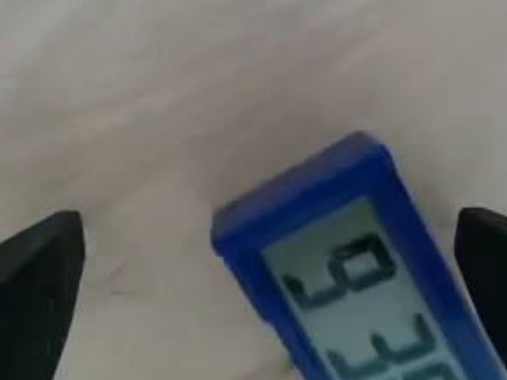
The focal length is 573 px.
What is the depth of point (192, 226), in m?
0.12
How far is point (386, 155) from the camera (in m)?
0.10
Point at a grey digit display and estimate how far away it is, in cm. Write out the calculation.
Pixel: (377, 299)
Endpoints: (317, 353), (420, 296)
Apparent span = sqrt((420 - 317)^2 + (353 - 296)^2) = 118 px
Physical span ≈ 2.3 cm
Depth = focal length * physical span / apparent span = 573 * 2.3 / 118 = 11.2 cm
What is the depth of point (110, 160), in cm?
12.1
